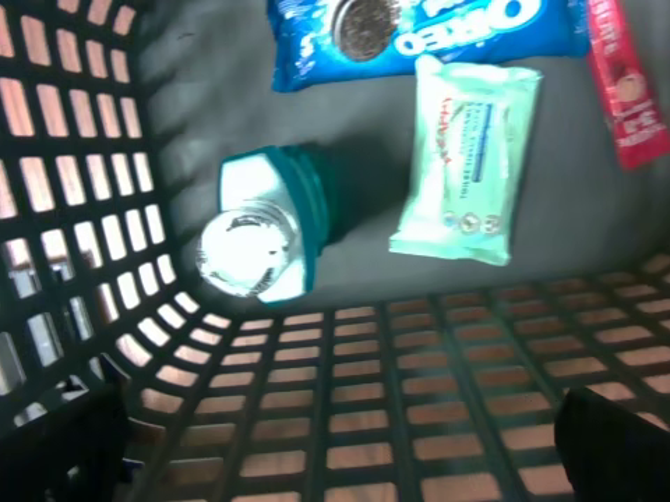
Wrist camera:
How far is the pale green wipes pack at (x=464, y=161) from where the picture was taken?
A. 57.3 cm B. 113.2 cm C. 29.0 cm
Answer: C. 29.0 cm
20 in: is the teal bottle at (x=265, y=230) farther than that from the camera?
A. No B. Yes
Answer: A. No
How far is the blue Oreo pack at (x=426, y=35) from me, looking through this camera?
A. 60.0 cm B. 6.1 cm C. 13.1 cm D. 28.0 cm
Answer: D. 28.0 cm
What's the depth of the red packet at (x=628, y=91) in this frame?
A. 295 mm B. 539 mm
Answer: A. 295 mm
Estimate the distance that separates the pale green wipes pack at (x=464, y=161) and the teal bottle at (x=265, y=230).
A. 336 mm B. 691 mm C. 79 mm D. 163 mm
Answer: D. 163 mm
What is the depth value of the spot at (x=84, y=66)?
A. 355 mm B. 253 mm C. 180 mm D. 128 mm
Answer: B. 253 mm
